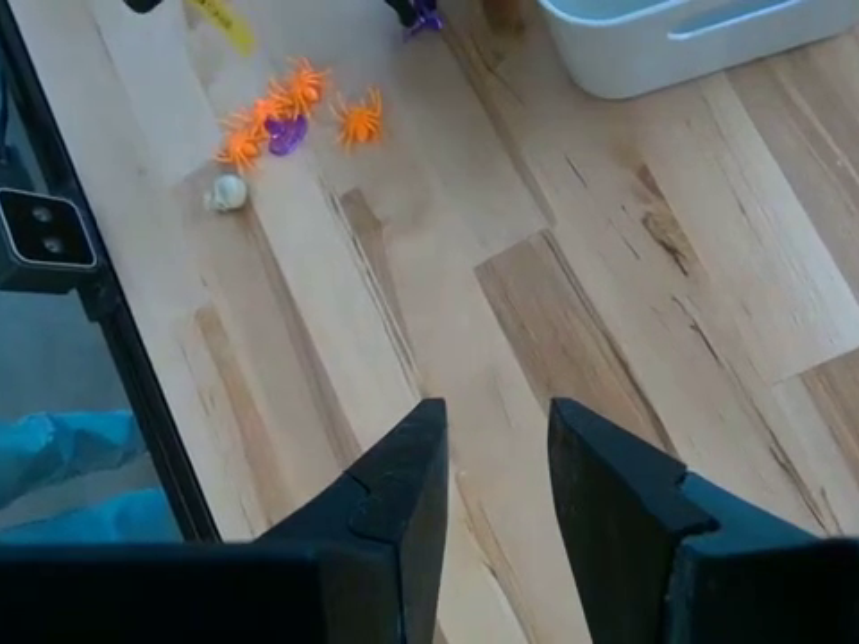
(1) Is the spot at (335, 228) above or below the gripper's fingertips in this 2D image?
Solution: Above.
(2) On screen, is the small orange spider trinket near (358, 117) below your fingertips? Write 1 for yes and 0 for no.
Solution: 0.
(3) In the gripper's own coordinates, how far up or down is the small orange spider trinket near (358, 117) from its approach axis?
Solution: Up 5 centimeters.
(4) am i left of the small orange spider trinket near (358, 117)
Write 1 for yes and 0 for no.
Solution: 0
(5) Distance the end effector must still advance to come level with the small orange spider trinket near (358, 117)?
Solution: 21 centimeters.
